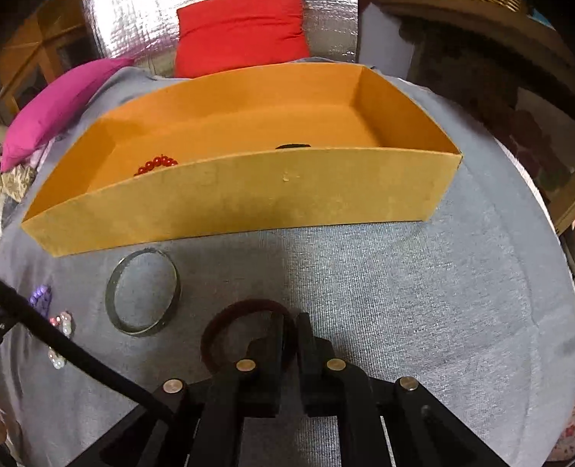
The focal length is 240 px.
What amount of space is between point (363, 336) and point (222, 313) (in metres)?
0.080

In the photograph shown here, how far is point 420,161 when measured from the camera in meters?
0.108

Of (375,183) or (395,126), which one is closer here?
(375,183)

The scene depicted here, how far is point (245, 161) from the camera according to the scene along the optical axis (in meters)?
0.108

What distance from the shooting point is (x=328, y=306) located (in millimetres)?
125

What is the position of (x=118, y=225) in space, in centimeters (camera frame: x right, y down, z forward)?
(-11.8, -0.9, 13.5)

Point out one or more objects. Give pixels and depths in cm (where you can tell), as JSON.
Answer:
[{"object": "box", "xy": [244, 195], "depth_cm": 12.6}, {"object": "red bracelet", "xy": [157, 164]}, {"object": "silver bangle", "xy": [142, 292]}, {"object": "maroon bangle", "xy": [220, 324]}]

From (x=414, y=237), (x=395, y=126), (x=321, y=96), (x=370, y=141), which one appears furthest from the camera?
(x=321, y=96)

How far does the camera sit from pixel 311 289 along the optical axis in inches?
5.18

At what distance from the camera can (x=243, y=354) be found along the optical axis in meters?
0.110

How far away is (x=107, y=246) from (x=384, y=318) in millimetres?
212

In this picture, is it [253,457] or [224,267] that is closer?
[253,457]

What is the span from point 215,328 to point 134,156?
0.249 metres

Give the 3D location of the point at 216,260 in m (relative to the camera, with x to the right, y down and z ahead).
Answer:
(-0.046, 0.017, 0.145)

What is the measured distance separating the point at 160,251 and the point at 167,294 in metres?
0.034

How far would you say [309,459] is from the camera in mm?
75

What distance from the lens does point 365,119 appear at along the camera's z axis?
0.786 feet

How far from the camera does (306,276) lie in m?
0.136
